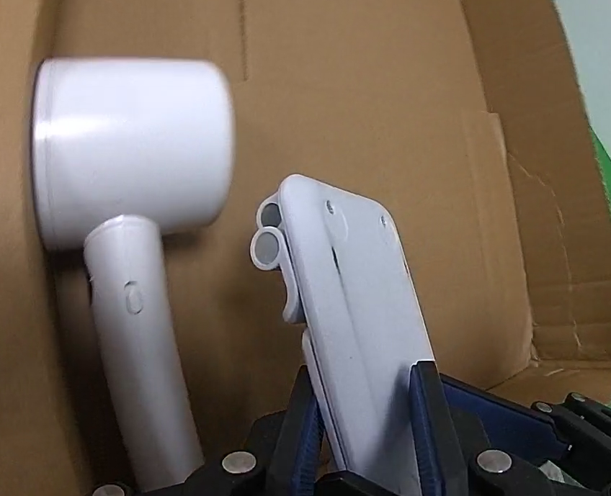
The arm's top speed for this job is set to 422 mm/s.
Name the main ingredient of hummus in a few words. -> Cooked chickpeas
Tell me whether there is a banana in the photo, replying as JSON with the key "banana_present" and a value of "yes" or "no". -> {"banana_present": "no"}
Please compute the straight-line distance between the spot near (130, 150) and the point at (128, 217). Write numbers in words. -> two centimetres
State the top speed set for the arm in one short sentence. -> The arm's top speed is set to 422 mm/s.
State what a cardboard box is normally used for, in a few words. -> Storing or shipping goods
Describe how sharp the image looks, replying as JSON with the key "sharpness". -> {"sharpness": "slightly soft and grainy"}
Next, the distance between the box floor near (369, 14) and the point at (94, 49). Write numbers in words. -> fifteen centimetres
